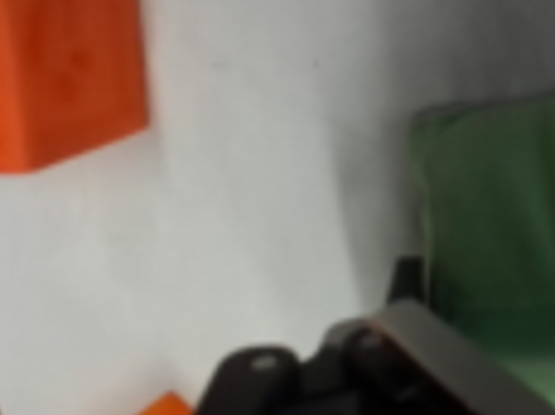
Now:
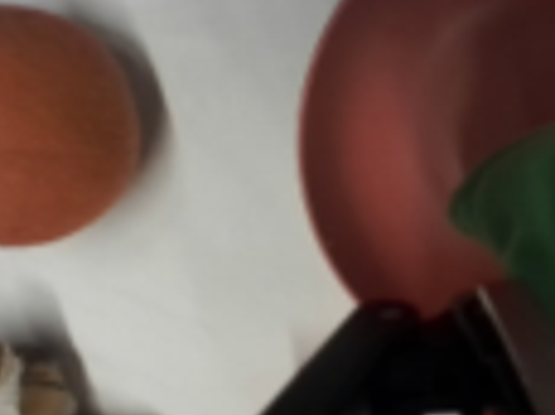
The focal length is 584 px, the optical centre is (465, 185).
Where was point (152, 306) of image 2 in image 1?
out of view
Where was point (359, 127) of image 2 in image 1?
out of view
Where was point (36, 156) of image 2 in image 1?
out of view
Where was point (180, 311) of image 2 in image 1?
out of view
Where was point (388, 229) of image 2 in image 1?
out of view
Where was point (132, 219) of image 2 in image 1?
out of view
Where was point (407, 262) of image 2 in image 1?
out of view
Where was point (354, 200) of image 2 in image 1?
out of view
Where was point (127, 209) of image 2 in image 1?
out of view
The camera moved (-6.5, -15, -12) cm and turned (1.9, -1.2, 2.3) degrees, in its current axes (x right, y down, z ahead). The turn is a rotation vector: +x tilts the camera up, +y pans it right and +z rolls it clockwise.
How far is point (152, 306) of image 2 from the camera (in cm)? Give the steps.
Same point in image 1: out of view, so can't triangulate
Estimated depth ≈ 28.1 cm
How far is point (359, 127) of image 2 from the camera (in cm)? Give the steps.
Same point in image 1: out of view, so can't triangulate
Estimated depth ≈ 22.8 cm
